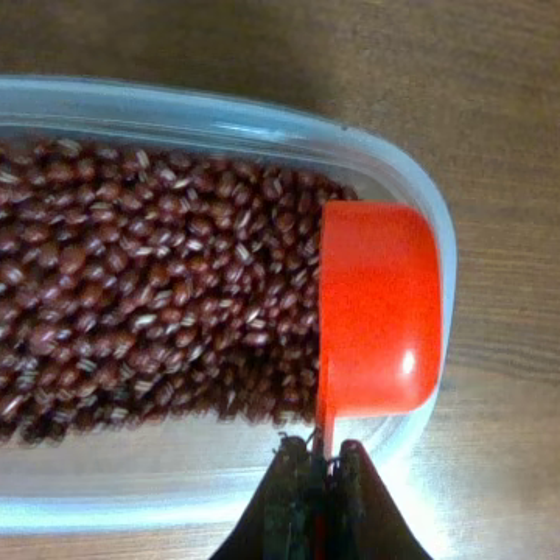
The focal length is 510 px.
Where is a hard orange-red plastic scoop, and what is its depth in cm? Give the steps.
Position in the image: (381, 274)
Edges: (320, 328), (440, 330)
Size in pixels = sqrt((440 - 320)^2 + (330 - 328)^2) = 120 px
Physical size: about 2.6 cm
Depth = focal length * physical size / size in pixels = 510 * 2.6 / 120 = 11.1 cm
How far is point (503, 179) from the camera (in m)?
0.241
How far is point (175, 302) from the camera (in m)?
0.158
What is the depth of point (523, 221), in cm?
24.9
